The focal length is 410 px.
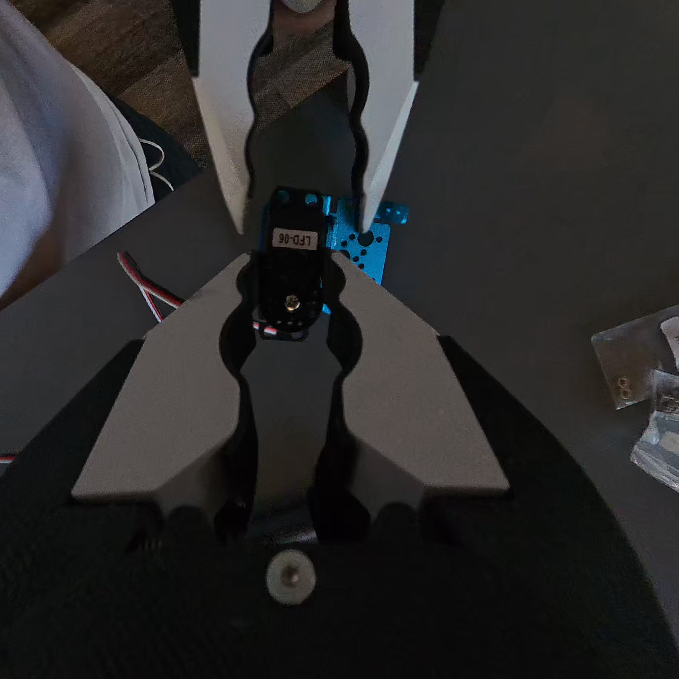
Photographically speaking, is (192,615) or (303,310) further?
(303,310)

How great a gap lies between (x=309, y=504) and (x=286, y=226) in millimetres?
148

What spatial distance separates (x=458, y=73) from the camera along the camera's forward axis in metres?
0.205

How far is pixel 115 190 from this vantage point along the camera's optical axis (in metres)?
0.240

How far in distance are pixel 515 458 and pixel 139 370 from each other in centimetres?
7.2

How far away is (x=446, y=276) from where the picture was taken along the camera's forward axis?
21.6 centimetres

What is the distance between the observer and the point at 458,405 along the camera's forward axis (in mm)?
82

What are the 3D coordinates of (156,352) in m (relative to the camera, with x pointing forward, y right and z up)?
(0.088, -0.041, -0.002)

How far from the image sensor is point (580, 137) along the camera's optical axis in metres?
0.213

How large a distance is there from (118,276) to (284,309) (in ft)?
0.410

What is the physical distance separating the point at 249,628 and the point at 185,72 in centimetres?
144.7

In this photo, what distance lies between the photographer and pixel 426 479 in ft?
0.230

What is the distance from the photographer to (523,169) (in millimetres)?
213

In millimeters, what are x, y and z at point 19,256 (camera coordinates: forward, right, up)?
(197, -170, 44)

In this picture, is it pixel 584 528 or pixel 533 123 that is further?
pixel 533 123

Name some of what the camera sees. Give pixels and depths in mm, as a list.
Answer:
- black servo (288, 267): 135 mm
- bracket (360, 246): 201 mm

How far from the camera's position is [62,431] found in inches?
2.79
